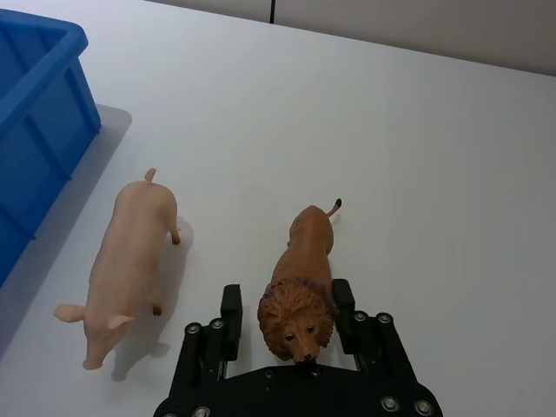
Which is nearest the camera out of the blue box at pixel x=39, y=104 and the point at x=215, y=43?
The blue box at pixel x=39, y=104
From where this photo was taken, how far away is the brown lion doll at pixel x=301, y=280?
0.149 m
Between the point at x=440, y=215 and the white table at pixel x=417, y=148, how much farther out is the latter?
0.041 m
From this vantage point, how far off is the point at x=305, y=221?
0.180 m
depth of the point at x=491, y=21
0.350 m
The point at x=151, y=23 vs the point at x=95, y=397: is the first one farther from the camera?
Yes
